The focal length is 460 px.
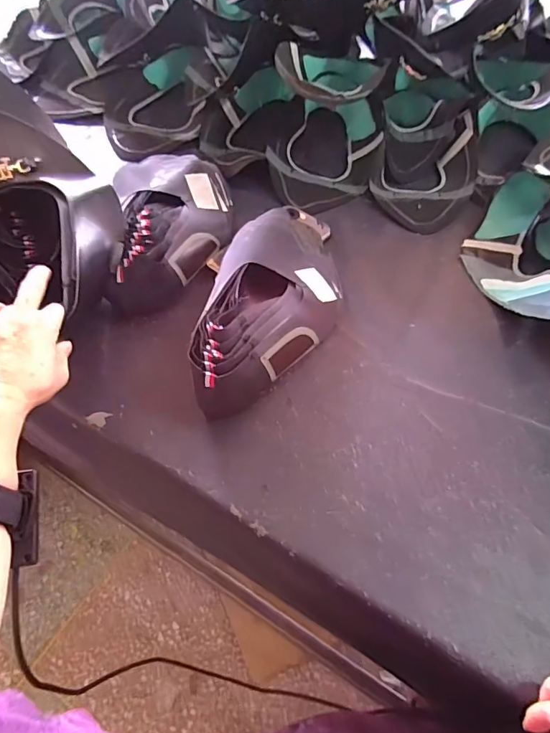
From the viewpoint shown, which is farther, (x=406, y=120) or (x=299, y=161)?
(x=406, y=120)

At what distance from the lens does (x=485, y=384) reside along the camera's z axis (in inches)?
18.76

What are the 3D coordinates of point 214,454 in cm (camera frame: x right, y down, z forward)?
(-5.5, 7.9, 40.8)

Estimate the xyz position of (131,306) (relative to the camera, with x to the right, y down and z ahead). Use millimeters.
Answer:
(-149, -62, 472)

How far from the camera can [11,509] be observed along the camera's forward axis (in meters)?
0.290

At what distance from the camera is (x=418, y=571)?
1.179 ft

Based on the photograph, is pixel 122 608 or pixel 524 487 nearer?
pixel 524 487

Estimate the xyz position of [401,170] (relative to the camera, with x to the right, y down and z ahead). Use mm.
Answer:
(182, -285, 689)

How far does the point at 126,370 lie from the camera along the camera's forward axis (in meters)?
0.457

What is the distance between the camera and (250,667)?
91.5cm

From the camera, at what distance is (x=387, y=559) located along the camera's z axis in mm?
362

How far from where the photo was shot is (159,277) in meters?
0.462

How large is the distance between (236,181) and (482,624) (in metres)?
0.593

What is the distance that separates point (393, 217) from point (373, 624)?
0.499m

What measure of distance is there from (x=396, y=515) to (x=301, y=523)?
0.081 metres

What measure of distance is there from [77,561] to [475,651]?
3.094 feet

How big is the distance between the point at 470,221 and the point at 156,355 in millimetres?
455

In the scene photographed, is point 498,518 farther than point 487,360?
No

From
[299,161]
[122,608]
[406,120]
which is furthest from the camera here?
[122,608]

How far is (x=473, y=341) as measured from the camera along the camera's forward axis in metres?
0.508

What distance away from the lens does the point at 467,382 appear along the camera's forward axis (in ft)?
1.557

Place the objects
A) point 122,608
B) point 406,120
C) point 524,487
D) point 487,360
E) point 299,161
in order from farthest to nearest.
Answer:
point 122,608
point 406,120
point 299,161
point 487,360
point 524,487
